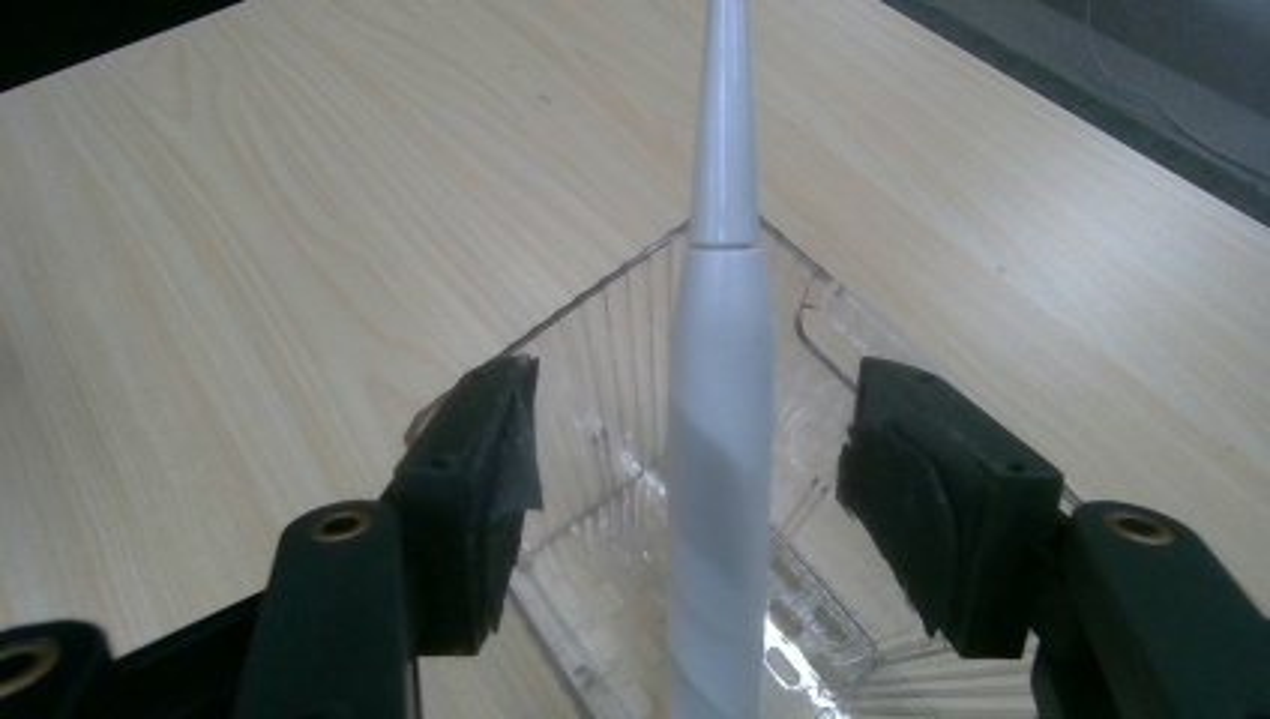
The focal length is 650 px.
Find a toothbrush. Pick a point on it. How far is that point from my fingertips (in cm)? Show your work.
Where the fingertips would meet: pixel (685, 397), depth ≈ 11.2 cm
Toothbrush: pixel (720, 346), depth ≈ 13.2 cm
Ahead = object depth − fingertip depth = 13.2 − 11.2 = 2.0 cm
Right of the fingertips ≈ 0.9 cm
Down from the fingertips ≈ -0.9 cm
Total distance = √(ahead² + right² + down²) = √(2.0² + 0.9² + (-0.9)²) = 2.4 cm
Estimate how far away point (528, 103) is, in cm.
33.2
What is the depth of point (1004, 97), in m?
0.334
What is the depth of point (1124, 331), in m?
0.264
